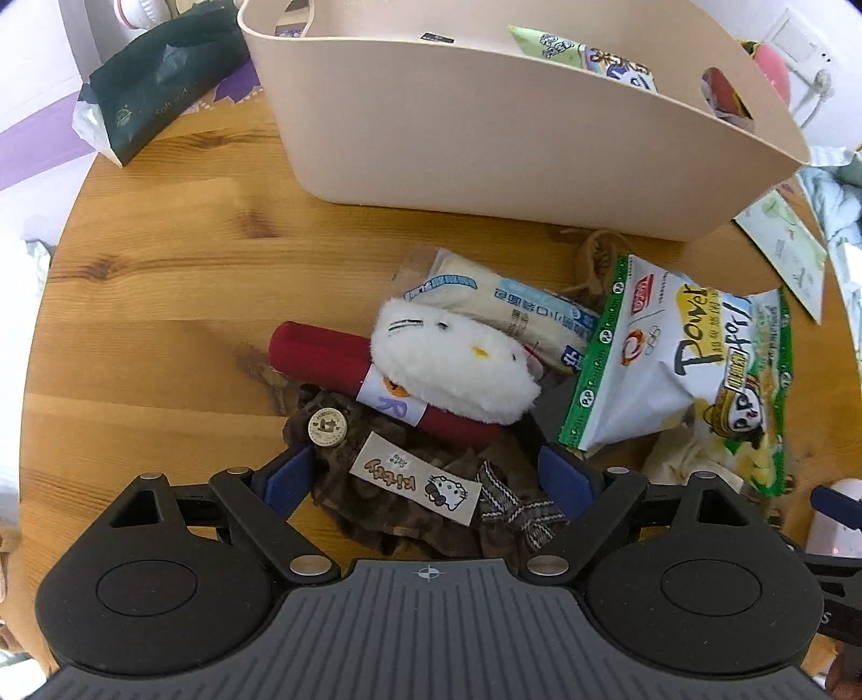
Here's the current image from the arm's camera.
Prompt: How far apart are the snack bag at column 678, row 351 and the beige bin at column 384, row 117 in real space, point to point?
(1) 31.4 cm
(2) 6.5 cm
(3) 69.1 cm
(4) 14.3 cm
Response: (4) 14.3 cm

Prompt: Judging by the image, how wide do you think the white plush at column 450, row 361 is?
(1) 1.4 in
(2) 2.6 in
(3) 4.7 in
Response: (1) 1.4 in

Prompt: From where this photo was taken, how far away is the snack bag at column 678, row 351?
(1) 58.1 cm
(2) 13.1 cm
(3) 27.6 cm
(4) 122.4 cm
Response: (2) 13.1 cm

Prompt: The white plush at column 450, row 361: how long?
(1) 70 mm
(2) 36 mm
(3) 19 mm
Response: (1) 70 mm

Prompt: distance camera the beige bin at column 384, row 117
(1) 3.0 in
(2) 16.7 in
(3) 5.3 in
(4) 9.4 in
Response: (3) 5.3 in

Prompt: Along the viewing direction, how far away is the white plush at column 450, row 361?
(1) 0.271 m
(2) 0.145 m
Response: (2) 0.145 m

